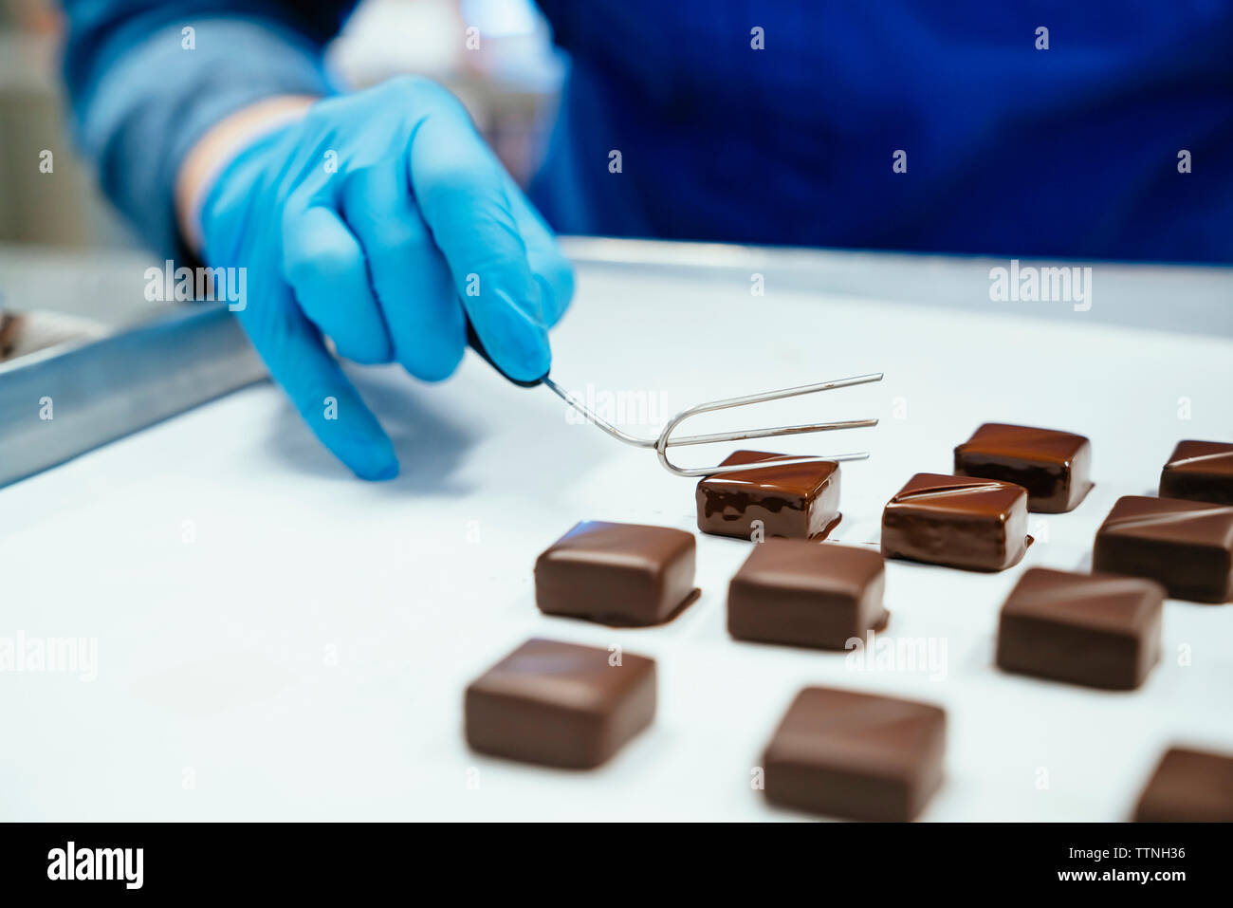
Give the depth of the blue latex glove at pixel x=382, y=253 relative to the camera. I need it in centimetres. 40.1
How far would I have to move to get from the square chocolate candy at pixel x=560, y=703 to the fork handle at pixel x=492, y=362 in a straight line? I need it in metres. 0.120
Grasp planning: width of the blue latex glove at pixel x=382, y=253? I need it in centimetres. 8.1
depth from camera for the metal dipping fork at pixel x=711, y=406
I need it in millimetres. 393
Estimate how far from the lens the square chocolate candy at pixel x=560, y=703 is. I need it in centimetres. 30.5
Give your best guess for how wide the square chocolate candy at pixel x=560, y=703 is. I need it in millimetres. 21
